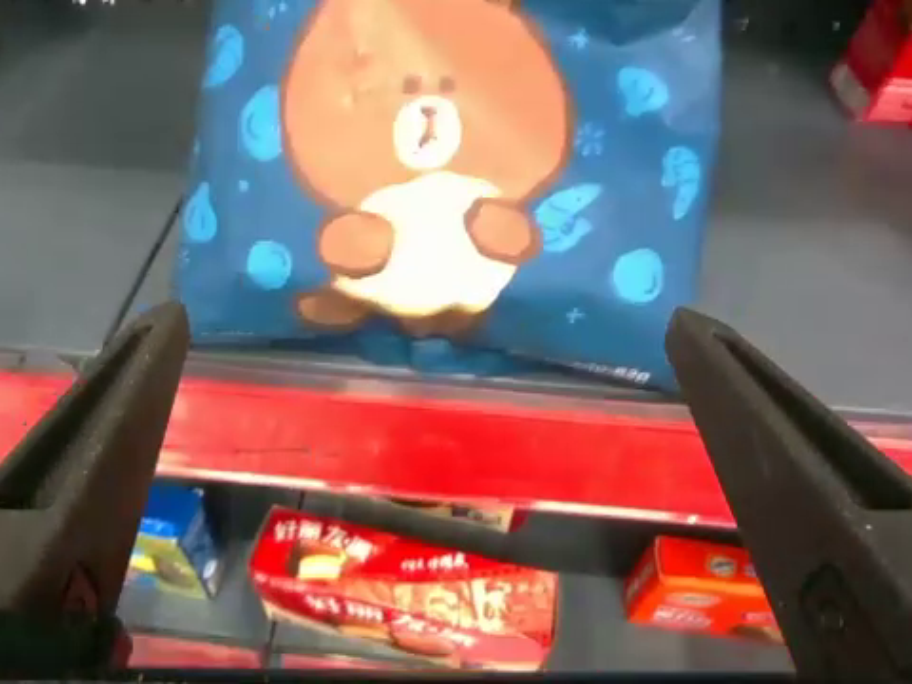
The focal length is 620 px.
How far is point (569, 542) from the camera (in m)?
0.62
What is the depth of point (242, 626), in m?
0.57
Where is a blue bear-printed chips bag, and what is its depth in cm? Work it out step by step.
Pixel: (453, 149)
Edges: (194, 146), (707, 195)
Apparent size = √((707 − 194)² + (195 − 146)²) = 515 px
True size ≈ 16.5 cm
Distance = focal length × true size ÷ apparent size = 620 × 16.5 ÷ 515 = 19.9 cm
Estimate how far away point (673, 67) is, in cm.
19.6
